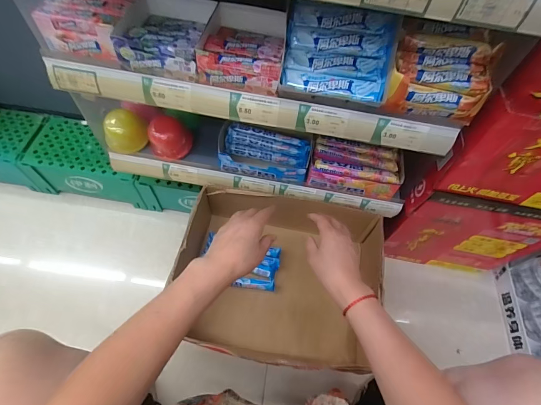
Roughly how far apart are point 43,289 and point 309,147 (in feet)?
2.241

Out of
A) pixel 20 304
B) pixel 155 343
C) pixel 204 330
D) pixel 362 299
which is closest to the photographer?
pixel 155 343

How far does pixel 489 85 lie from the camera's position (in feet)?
1.297

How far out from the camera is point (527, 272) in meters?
0.760

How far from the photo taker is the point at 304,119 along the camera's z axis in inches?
17.74

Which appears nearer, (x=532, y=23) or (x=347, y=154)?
(x=532, y=23)

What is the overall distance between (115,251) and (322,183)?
0.536 meters

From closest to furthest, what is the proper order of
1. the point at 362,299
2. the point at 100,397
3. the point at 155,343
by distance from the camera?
1. the point at 100,397
2. the point at 155,343
3. the point at 362,299

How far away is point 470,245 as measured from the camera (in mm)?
695

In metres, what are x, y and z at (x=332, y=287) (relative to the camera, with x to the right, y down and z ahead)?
(0.079, 0.108, 0.406)

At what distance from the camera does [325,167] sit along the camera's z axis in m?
0.573

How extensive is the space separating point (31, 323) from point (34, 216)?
26.0 cm

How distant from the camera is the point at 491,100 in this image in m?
0.414

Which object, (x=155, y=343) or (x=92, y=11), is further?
(x=92, y=11)

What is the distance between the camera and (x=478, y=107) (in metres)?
0.410

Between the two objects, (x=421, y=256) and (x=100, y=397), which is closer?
(x=100, y=397)

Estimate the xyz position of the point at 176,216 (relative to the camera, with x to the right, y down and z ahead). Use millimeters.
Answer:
(-241, 34, 815)

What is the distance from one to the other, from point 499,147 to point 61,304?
35.22 inches

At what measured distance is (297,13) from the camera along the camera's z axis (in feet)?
1.365

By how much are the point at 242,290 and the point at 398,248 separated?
381 mm

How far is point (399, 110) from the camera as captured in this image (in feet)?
1.400

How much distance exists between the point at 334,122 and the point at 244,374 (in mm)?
538

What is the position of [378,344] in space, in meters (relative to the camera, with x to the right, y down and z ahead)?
(0.117, 0.153, 0.345)
